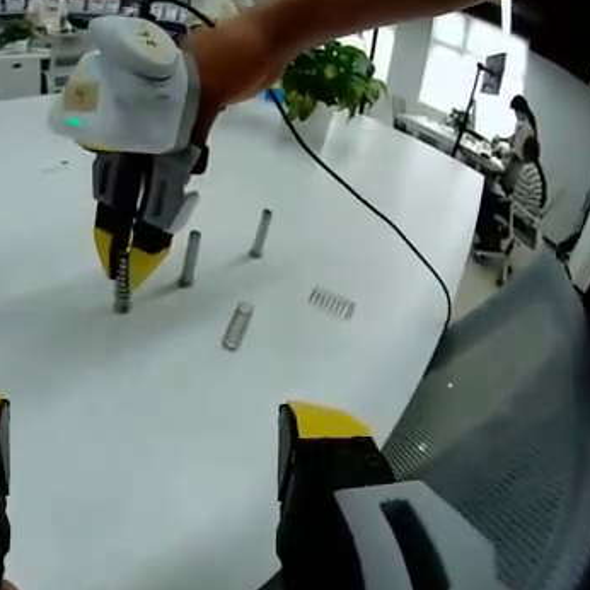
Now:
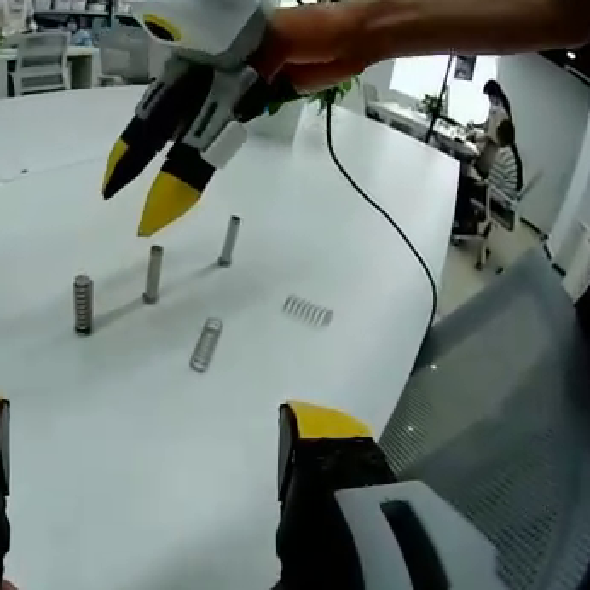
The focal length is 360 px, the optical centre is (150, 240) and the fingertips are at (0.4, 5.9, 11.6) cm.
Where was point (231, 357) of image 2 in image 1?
[260, 340]
